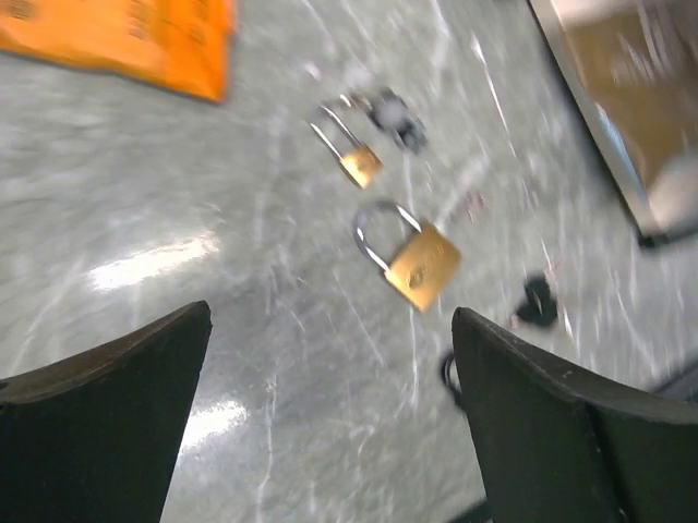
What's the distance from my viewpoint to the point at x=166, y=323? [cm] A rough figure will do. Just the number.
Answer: 12
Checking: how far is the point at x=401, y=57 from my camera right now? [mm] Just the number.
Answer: 398
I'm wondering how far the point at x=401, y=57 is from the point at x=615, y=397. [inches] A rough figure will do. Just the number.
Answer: 15
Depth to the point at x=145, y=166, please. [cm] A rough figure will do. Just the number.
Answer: 32
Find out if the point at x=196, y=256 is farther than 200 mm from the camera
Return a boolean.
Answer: True
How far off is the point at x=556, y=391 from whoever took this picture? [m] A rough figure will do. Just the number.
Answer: 0.08
